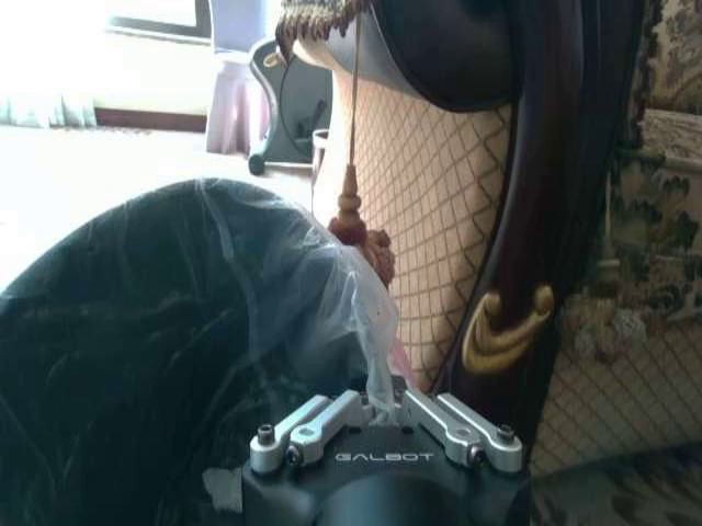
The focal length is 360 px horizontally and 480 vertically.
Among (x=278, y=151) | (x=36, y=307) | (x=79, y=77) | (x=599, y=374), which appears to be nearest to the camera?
(x=36, y=307)

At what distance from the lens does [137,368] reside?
21.3cm

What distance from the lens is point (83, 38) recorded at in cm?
231.0

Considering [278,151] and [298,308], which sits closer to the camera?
[298,308]

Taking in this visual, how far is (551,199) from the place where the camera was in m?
0.386

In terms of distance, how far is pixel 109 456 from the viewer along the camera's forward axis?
0.203 m

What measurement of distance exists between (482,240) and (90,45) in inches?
114.59

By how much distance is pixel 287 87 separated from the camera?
76.11 inches

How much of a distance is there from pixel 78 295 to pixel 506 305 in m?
0.396

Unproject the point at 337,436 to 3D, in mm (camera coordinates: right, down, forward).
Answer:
(-8, 52, 149)

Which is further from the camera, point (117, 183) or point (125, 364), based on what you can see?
point (117, 183)

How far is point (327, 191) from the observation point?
105.8 centimetres

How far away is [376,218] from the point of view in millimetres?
664

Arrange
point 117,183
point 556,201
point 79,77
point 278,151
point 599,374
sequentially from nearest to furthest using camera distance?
point 556,201 < point 599,374 < point 117,183 < point 278,151 < point 79,77

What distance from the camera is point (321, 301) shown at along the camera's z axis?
0.675 ft

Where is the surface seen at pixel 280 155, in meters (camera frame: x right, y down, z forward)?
(-0.429, -0.489, 2.023)

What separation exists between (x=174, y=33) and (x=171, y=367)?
2.816 m

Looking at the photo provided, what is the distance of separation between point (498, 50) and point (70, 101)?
2.895 metres

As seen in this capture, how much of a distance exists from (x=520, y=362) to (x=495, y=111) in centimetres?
23.1

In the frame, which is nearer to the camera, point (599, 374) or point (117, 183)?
point (599, 374)

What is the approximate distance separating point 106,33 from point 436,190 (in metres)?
2.789

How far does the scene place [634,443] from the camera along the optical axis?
0.599m

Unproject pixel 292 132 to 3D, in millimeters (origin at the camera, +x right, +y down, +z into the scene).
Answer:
(-357, -582, 2005)
